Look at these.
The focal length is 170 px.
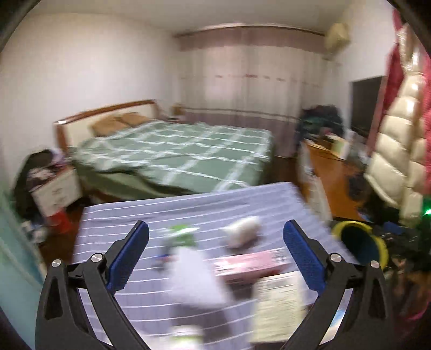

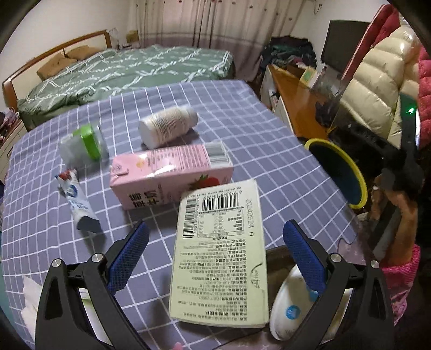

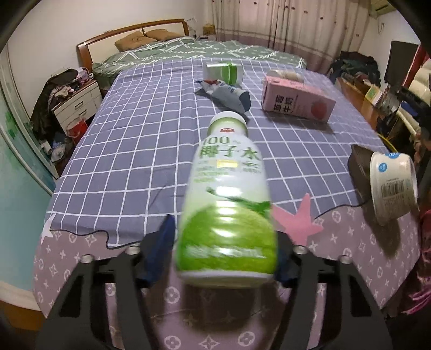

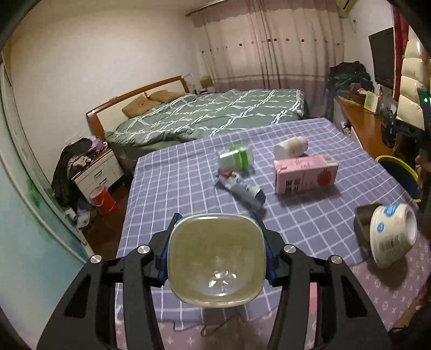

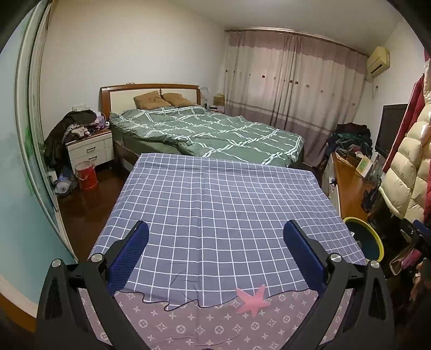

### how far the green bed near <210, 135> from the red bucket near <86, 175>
1.311 m.

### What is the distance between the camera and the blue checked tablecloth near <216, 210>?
0.376 m.

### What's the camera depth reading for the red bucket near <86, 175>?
1.316 m.

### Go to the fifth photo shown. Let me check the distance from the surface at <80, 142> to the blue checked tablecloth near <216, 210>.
1.754 m.

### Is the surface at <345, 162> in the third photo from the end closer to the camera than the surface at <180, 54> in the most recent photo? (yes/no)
Yes.

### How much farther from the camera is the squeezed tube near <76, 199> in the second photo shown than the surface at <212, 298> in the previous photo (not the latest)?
0.059 m.

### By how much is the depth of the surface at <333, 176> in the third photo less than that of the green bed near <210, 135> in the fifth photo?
1.294 m.

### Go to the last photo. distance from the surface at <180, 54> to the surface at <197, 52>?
0.431 m.

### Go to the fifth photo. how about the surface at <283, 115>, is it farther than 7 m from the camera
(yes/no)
No.

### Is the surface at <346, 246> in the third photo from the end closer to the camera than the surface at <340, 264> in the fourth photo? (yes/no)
No.

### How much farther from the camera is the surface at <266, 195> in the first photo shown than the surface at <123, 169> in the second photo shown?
0.338 m.

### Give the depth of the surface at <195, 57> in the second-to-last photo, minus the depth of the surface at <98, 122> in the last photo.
1.362 m.

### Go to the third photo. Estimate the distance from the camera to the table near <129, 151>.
0.177 m.

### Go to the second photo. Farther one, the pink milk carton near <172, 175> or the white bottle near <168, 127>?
The white bottle.

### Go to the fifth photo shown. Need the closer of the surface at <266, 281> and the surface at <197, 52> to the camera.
The surface at <266, 281>.

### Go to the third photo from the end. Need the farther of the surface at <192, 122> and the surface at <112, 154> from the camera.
The surface at <192, 122>.

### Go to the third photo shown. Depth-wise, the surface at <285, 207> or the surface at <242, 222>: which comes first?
The surface at <242, 222>.

